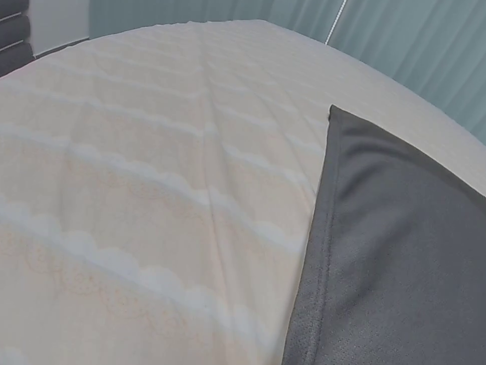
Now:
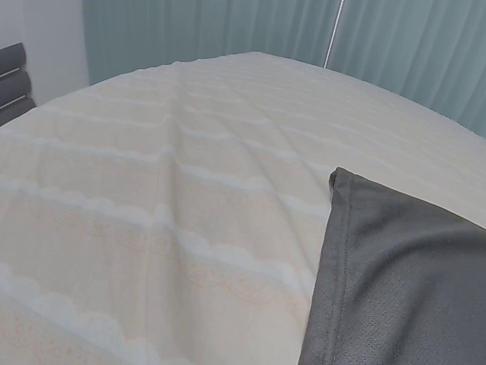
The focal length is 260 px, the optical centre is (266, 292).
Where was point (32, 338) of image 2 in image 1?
[124, 182]
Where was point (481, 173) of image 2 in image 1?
[449, 152]
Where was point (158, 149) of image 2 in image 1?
[194, 90]
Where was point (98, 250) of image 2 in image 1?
[165, 143]
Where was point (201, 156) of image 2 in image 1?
[228, 100]
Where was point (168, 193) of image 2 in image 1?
[209, 118]
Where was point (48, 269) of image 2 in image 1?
[129, 149]
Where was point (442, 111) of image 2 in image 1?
[431, 99]
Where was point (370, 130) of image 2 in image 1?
[356, 103]
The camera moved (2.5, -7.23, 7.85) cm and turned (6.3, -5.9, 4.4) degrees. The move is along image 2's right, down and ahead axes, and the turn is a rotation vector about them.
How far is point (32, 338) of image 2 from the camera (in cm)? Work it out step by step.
In image 1: (124, 182)
Lens distortion: too large to triangulate
Depth by eye ≈ 9.7 cm
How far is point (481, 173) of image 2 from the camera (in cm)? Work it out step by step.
In image 1: (449, 152)
Lens distortion: too large to triangulate
Depth by eye ≈ 40.2 cm
